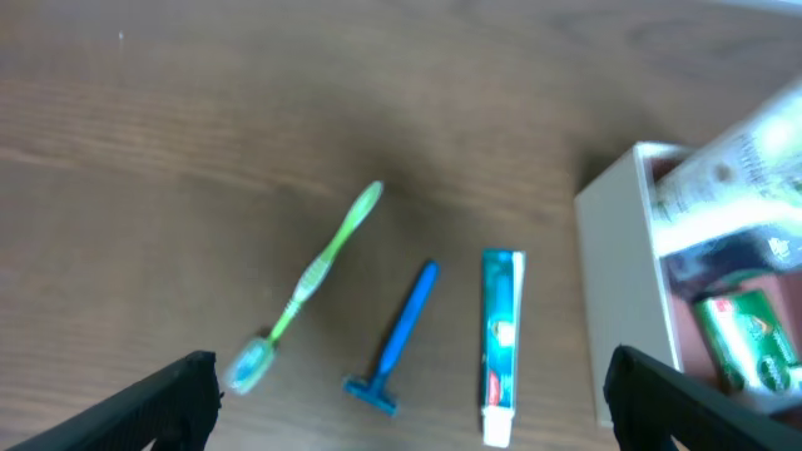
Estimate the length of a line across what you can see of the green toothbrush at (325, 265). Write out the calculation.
True size ≈ 18.2 cm
Edge pixels: (232, 388), (380, 194)
Size in the image = √((380 − 232)² + (388 − 194)²) = 244 px
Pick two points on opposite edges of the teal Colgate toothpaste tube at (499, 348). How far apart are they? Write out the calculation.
True size ≈ 2.4 cm
Edge pixels: (484, 348), (517, 348)
Size in the image = 517 − 484 = 33 px
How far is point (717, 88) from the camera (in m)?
0.447
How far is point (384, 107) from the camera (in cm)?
38.1
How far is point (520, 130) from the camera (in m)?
0.391
